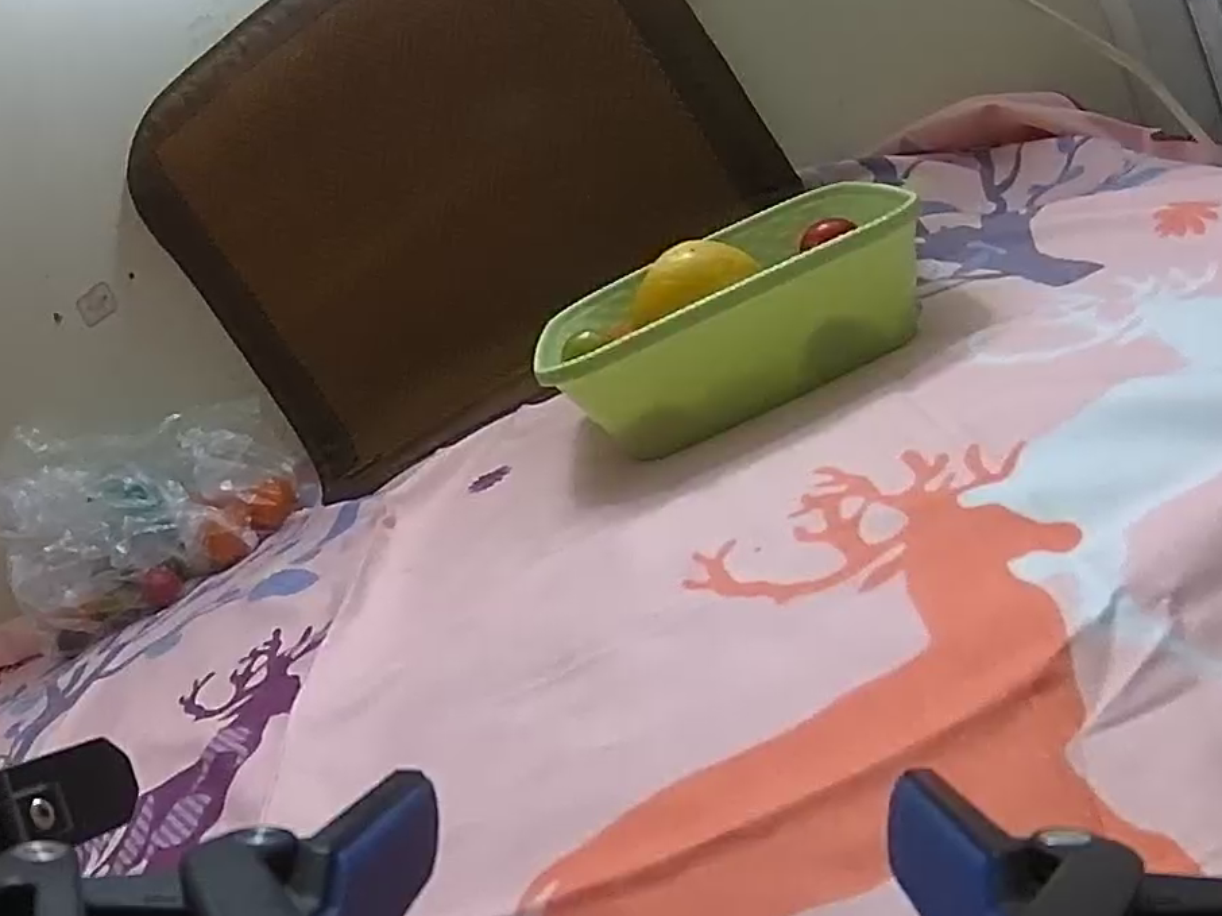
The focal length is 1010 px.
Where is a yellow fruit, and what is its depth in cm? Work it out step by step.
Location: (684, 273)
Endpoints: (632, 299), (737, 248)
Span in the image = sqrt((737 - 632)**2 + (299 - 248)**2) = 117 px
Actual span ~ 5.0 cm
Distance from the camera = focal length * actual span / span in the image = 1010 * 5.0 / 117 = 43.2 cm
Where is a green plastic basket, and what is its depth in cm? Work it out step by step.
Location: (789, 328)
Endpoints: (572, 400), (915, 239)
Span in the image = sqrt((915 - 572)**2 + (400 - 239)**2) = 379 px
Actual span ~ 15.3 cm
Distance from the camera = focal length * actual span / span in the image = 1010 * 15.3 / 379 = 40.8 cm
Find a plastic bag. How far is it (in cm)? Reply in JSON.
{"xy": [100, 522], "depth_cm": 65.1}
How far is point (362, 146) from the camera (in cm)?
62.2
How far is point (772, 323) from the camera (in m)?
0.385
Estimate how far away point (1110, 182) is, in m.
0.482
